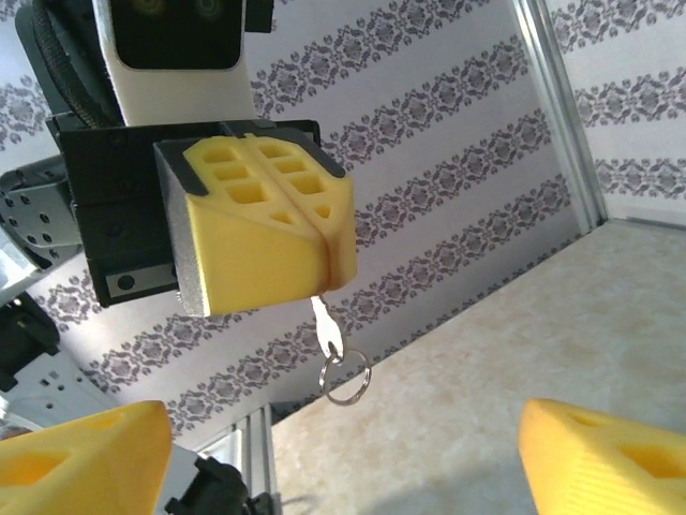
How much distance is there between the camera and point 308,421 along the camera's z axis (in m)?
0.69

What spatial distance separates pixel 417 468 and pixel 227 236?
19.03 inches

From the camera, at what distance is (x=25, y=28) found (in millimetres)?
200

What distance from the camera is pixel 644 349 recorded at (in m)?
0.49

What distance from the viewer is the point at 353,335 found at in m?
0.79

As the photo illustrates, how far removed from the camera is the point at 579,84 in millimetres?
721

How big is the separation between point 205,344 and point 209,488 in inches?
13.33

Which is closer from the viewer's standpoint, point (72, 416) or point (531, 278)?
point (72, 416)

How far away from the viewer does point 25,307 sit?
411mm

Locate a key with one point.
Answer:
(323,323)

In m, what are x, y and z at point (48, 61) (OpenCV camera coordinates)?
(-0.136, -0.092, 0.193)

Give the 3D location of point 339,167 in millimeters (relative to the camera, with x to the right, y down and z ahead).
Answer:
(-1, -30, 136)

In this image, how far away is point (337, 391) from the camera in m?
0.72

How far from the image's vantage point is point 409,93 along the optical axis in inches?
28.14

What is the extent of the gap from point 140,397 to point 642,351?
0.76m

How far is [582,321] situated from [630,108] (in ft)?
1.16

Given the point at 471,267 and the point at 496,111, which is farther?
the point at 471,267

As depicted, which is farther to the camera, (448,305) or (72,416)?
(448,305)
